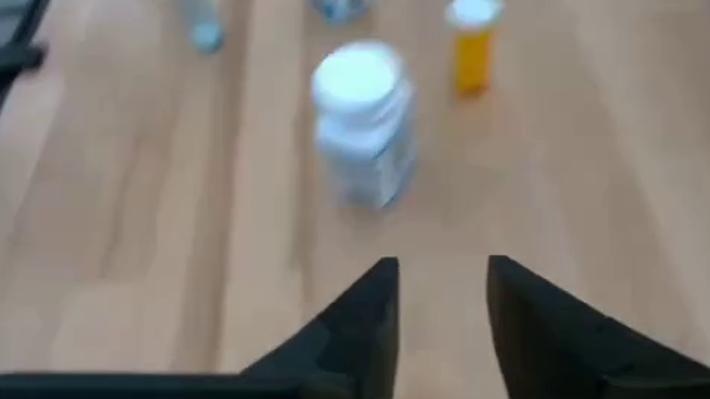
Is the spot at pixel (x=544, y=282) more distant from the camera than 20 centimetres? Answer: nope
Please give distance of the spot at pixel (x=483, y=260) from the spot at pixel (x=511, y=3). Answer in cm. Number only. Answer: 20.7
Compute the depth of the spot at pixel (x=522, y=128) in camera coordinates. Answer in cm. Number only. Answer: 28.9
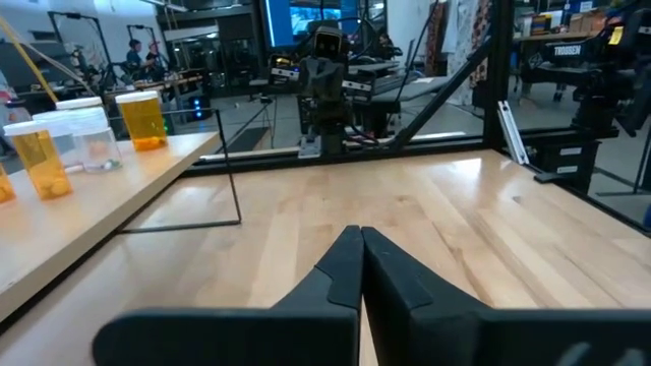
Is the spot at pixel (x=195, y=191) more distant from the camera than 30 centimetres? Answer: yep
Please give distance of the spot at pixel (x=312, y=68) from the spot at pixel (x=527, y=243). Answer in cm. Number only. Answer: 39.7
Compute the depth of the spot at pixel (x=107, y=330) in camera coordinates. Answer in cm. Number only. Answer: 3.5
